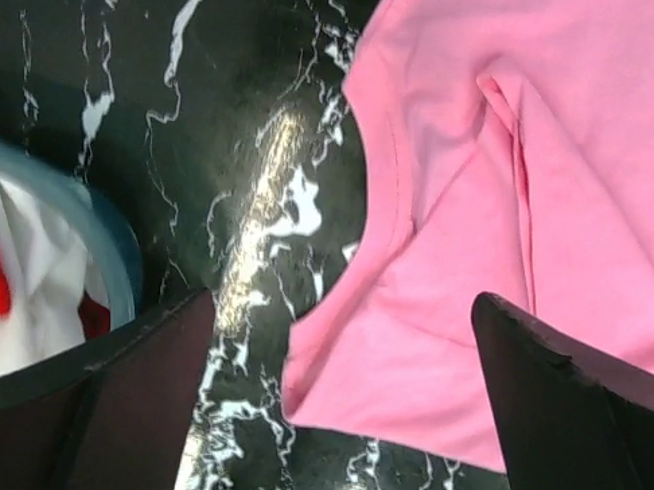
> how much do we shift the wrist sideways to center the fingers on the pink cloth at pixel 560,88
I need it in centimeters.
right: 10.7 centimeters
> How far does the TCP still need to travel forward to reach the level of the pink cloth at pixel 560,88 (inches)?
5.7 inches
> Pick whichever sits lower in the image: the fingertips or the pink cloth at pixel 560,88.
the fingertips
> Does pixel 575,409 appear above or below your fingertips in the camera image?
below
